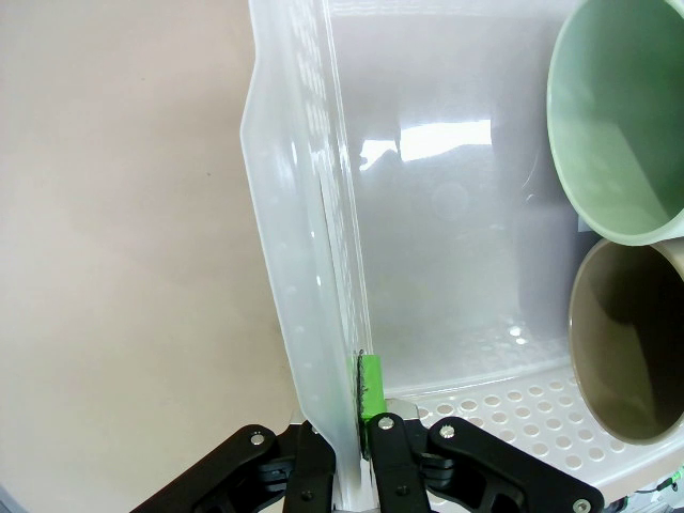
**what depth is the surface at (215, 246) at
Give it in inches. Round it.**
About 6 inches.

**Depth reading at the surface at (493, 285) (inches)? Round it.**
About 8 inches.

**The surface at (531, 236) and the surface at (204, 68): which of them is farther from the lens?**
The surface at (531, 236).

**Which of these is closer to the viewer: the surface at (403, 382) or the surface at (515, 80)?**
The surface at (515, 80).

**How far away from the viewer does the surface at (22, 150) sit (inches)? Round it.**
About 6 inches.

